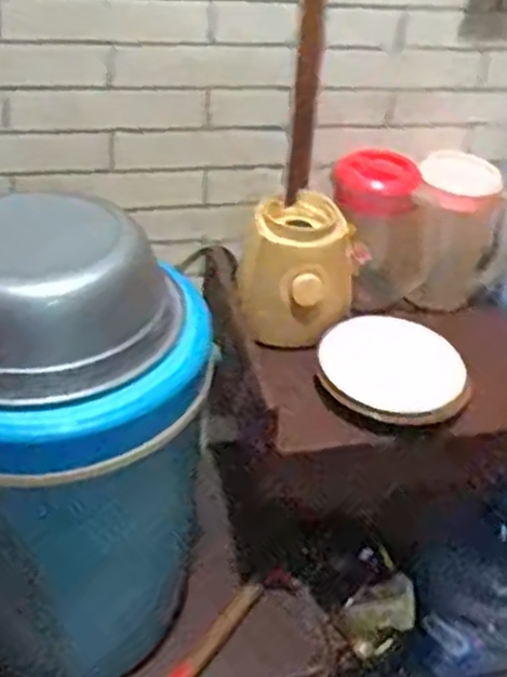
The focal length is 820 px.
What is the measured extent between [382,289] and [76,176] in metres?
0.50

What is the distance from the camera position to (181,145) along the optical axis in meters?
1.20

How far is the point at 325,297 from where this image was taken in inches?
46.08

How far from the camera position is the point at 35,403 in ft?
2.77

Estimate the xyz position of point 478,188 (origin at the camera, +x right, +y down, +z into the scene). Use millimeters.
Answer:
(335, -224, 1195)

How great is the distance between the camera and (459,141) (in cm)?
128.4

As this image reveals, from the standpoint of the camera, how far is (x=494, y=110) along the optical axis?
1253 millimetres

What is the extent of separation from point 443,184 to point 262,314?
32.8cm

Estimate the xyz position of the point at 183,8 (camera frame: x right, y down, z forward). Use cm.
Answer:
(-9.3, -44.0, 106.6)

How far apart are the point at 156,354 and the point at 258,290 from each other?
0.32 metres

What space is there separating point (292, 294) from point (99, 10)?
1.493ft

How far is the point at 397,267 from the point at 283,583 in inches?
20.03

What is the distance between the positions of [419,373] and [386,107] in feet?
1.33

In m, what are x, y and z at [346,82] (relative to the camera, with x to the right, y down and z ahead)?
(0.136, -0.373, 1.166)

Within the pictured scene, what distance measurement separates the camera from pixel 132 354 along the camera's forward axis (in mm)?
871

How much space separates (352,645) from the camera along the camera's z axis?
1464 mm

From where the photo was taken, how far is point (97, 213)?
2.967ft

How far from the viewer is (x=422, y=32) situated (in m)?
1.12
